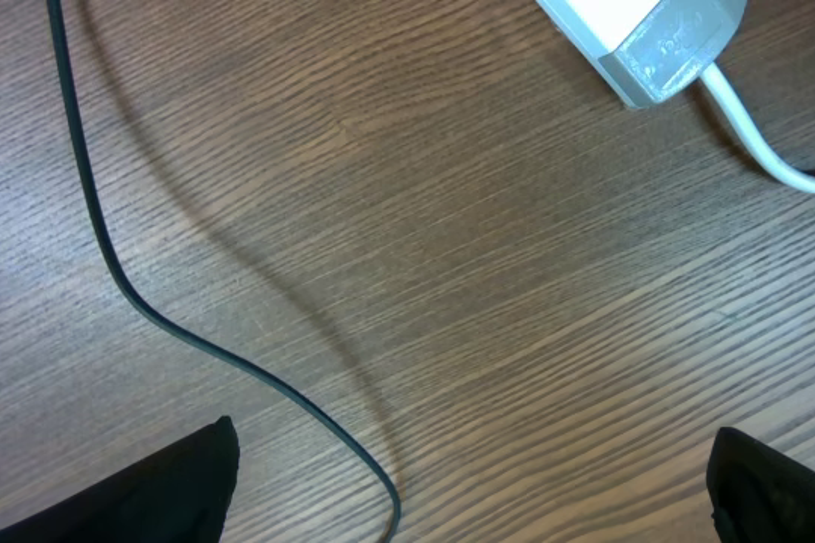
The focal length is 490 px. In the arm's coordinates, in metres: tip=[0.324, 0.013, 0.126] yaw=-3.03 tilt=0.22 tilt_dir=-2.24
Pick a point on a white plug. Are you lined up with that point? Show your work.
White plug: at (651, 42)
Where the gripper would land: (428, 267)
Gap right in the picture ≈ 0.085 m
Gap up in the picture ≈ 0.093 m
Picture right, in the arm's axes = (cos(yaw), sin(yaw)) = (cos(-3.03), sin(-3.03)) = (-0.994, -0.111)
Picture up, in the arm's axes = (-sin(yaw), cos(yaw)) = (0.111, -0.994)
Move = gap right · picture right + gap up · picture up = 0.085 · (-0.994, -0.111) + 0.093 · (0.111, -0.994) = (-0.074, -0.102) m
Target = tip + move = (0.324, 0.013) + (-0.074, -0.102) = (0.250, -0.089) m
Length of the move = √((-0.074)² + (-0.102)²) = 0.126 m
Lined up (within 0.02 m)? 0.126 ≥ 0.02, so no
